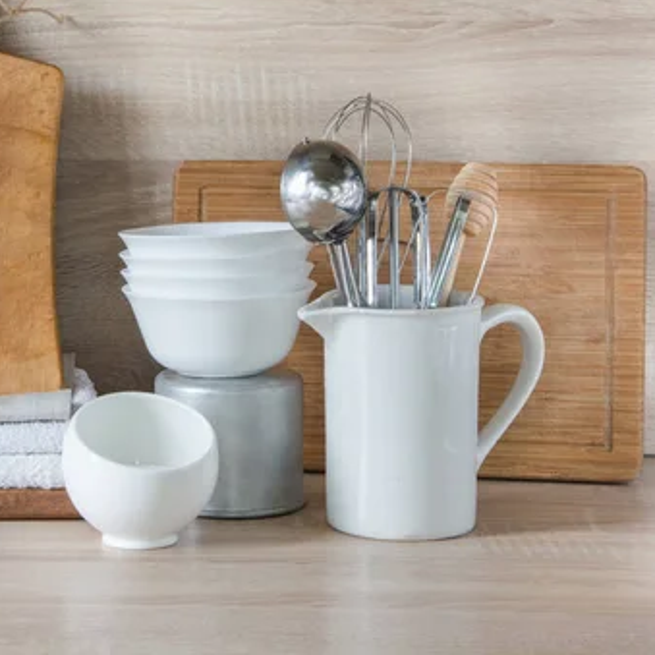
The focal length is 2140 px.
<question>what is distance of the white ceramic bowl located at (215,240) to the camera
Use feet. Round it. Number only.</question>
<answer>4</answer>
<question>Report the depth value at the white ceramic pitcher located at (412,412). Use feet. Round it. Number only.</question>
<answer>4</answer>
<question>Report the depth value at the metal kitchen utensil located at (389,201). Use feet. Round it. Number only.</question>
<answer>4</answer>
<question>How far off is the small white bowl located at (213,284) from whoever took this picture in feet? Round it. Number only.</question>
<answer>4</answer>
